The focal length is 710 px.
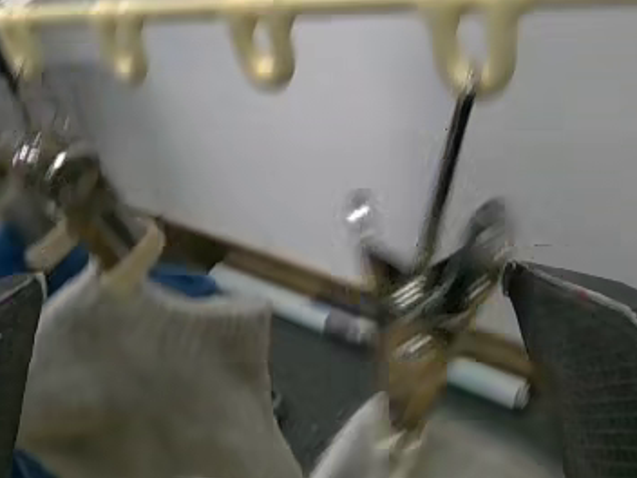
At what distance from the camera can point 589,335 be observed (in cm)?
9.0

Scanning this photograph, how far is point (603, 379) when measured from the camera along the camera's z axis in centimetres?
8.6

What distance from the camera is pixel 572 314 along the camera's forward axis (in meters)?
0.093

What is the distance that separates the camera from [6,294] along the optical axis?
0.086 m

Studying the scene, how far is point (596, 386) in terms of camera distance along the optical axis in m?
0.088

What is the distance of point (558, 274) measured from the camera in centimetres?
10.2

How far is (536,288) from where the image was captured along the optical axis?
102 mm

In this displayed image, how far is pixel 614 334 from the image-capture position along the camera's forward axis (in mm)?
85
